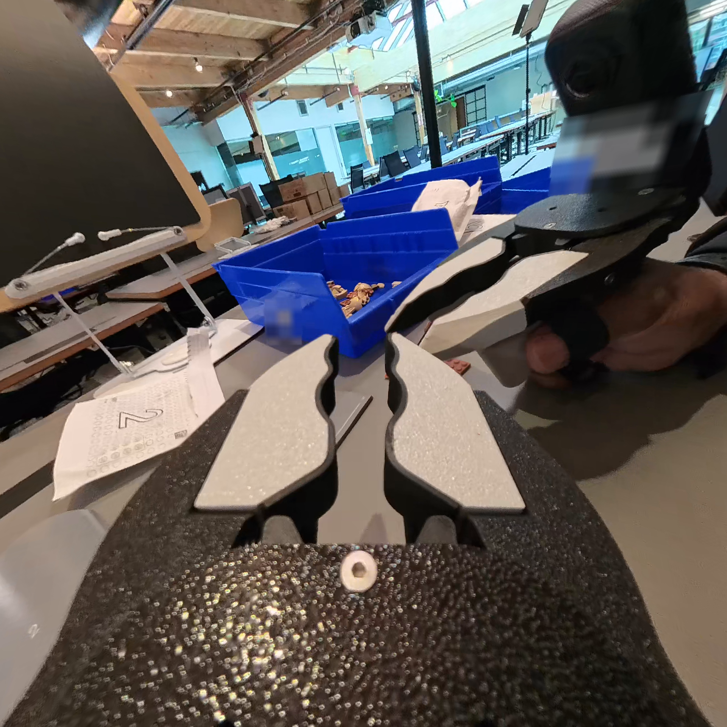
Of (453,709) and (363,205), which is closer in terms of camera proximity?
(453,709)

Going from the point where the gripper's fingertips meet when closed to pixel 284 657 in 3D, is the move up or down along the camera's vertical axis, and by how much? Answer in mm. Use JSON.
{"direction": "down", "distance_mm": 50}

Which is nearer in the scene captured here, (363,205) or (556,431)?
(556,431)

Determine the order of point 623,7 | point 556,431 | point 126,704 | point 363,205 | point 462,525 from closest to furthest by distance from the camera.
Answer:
1. point 126,704
2. point 462,525
3. point 623,7
4. point 556,431
5. point 363,205

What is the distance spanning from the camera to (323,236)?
56.1 cm

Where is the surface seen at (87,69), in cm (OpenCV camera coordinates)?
(-36.9, -39.3, 40.8)

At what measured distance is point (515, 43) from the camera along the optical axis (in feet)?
15.469

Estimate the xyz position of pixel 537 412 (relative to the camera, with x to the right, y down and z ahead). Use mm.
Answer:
(122, 35, 214)

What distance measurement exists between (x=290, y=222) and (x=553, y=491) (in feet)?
8.841

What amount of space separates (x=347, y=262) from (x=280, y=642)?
552 mm

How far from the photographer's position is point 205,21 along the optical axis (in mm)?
4641

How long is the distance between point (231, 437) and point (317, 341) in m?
0.052

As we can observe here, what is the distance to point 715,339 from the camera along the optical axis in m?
0.184

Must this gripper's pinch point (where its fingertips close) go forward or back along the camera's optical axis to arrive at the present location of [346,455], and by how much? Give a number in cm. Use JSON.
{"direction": "forward", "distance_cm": 8.5}

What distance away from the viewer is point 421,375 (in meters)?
0.100

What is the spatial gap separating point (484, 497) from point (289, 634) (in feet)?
0.141

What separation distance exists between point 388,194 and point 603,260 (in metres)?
0.572

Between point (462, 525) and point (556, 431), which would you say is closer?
point (462, 525)

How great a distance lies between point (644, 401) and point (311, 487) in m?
0.235

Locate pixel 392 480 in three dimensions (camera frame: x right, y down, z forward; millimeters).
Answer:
(7, 27, 71)

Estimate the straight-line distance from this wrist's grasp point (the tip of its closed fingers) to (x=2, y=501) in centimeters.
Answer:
40.0

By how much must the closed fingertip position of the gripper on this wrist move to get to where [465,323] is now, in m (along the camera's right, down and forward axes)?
(0.050, -0.008, 0.002)

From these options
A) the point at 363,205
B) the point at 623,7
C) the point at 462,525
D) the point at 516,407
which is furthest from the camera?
the point at 363,205

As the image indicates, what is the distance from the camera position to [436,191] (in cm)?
52.0

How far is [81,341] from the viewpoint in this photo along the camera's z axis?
125.9cm

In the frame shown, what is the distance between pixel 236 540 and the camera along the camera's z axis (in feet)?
0.188

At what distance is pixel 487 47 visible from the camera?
194.40 inches
